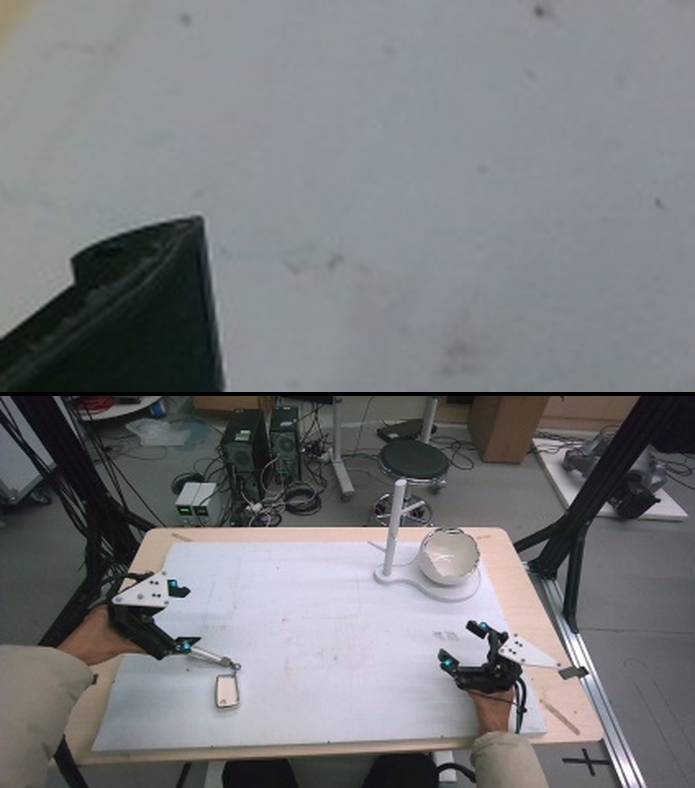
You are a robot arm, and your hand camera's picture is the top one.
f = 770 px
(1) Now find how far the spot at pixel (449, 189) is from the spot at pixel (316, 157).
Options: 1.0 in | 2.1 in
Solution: 2.1 in
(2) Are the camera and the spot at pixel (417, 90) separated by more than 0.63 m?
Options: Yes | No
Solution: No
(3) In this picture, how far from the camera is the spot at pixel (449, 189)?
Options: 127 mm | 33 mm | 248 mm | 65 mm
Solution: 248 mm
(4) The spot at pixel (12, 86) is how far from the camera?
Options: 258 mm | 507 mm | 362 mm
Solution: 362 mm
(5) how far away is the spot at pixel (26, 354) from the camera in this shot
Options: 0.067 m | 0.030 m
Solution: 0.067 m
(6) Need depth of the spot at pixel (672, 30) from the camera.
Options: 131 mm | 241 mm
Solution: 241 mm
